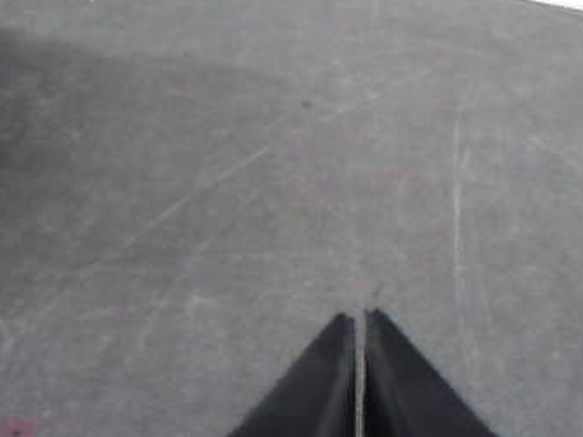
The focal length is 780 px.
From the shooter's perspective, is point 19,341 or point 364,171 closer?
point 19,341

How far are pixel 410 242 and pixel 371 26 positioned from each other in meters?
0.265

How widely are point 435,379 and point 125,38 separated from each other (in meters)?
0.419

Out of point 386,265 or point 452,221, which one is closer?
point 386,265

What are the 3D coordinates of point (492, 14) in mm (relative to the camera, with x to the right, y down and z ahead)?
(176, -179, 665)

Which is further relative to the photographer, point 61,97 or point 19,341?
point 61,97

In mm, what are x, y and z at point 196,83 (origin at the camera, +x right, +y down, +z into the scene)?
(-55, -78, 453)

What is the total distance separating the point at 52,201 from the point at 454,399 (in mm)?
278

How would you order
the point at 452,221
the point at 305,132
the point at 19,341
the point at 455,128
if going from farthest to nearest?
the point at 455,128 → the point at 305,132 → the point at 452,221 → the point at 19,341

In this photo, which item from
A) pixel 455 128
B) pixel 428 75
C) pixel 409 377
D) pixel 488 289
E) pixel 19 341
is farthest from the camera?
pixel 428 75

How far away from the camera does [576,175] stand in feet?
1.488

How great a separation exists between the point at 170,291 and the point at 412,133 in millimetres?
201

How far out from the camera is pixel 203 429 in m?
0.264

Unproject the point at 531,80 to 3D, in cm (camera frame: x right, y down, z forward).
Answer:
(17.8, -10.2, 56.0)

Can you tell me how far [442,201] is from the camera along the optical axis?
40.1 centimetres

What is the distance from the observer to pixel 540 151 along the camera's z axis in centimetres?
47.0

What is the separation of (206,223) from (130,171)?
0.048 meters

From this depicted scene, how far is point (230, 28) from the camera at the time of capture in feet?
1.731

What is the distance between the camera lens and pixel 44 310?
0.961ft

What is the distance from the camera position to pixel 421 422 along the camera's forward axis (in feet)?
0.289

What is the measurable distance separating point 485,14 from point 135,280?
0.463m

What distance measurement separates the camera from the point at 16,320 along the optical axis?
0.942 feet

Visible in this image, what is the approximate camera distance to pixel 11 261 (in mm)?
310
